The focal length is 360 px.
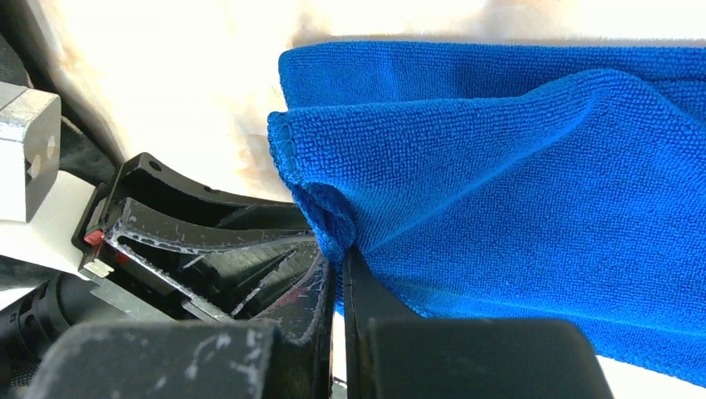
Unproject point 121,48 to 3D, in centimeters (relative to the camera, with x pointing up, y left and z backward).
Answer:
(10.4, 15.7, -24.1)

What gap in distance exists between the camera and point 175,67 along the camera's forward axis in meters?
0.227

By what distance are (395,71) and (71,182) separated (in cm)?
16.0

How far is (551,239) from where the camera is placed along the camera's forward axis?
15.7 centimetres

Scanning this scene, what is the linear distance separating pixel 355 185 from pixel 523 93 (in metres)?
0.077

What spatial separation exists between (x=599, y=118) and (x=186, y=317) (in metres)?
0.197

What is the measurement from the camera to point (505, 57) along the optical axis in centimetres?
13.4

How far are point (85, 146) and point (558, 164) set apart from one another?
348 millimetres

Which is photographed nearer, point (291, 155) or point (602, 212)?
point (291, 155)

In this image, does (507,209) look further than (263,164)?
No

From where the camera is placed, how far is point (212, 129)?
0.807 ft

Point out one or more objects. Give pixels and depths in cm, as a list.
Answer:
- blue towel (516, 184): 15.0 cm

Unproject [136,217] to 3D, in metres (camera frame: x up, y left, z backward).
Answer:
(-0.007, 0.093, -0.153)

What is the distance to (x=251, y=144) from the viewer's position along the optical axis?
23.7 centimetres

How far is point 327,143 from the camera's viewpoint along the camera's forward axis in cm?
11.1

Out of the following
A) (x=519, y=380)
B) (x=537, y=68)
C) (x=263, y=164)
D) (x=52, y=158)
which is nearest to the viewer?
(x=519, y=380)

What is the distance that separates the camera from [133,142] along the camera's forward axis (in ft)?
1.012

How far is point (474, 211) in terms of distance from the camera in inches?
6.16
